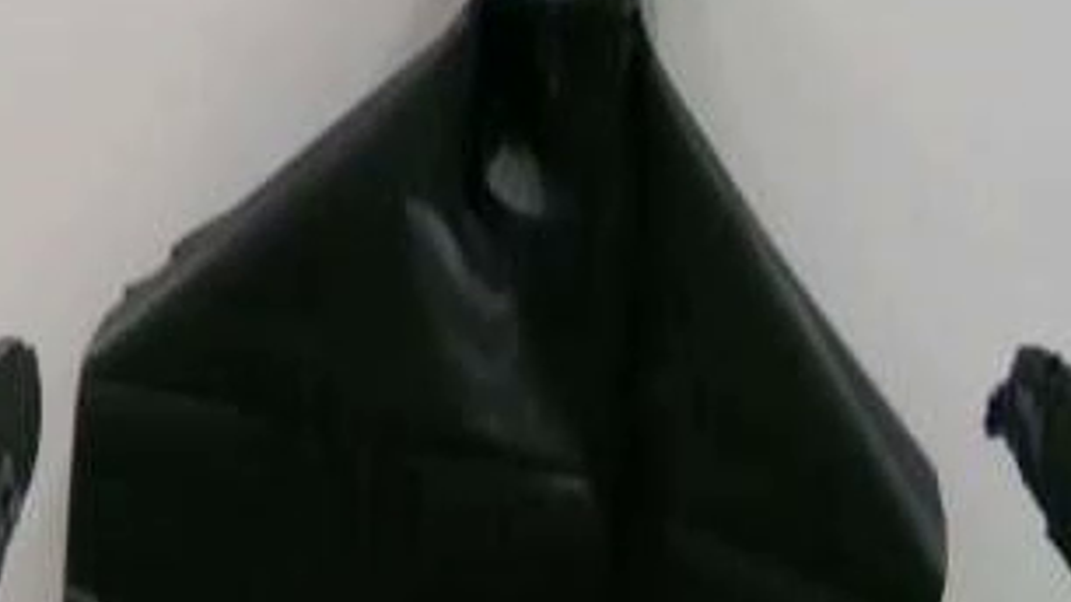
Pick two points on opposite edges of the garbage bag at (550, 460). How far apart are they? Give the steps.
True size ~ 28.7 cm
Edges: (79, 427), (935, 487)
Size in pixels = sqrt((935 - 79)**2 + (487 - 427)**2) = 858 px
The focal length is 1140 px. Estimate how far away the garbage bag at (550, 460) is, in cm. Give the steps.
Distance from the camera = focal length * true size / size in pixels = 1140 * 28.7 / 858 = 38.1 cm
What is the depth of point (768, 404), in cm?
36.1
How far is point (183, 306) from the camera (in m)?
0.406
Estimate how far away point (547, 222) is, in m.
0.389
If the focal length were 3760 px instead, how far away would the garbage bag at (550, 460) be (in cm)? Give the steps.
Distance from the camera = focal length * true size / size in pixels = 3760 * 28.7 / 858 = 125.8 cm
